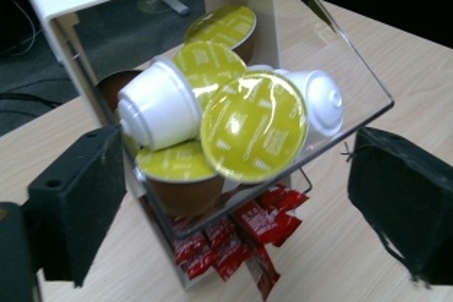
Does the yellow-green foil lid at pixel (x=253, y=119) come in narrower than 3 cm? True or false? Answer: False
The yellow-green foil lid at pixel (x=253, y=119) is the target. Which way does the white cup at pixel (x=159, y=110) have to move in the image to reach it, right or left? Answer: right
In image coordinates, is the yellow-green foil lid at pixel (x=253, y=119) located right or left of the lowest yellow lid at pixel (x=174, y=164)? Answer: right
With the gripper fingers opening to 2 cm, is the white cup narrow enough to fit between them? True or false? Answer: False
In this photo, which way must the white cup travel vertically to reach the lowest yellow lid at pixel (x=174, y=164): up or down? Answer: down
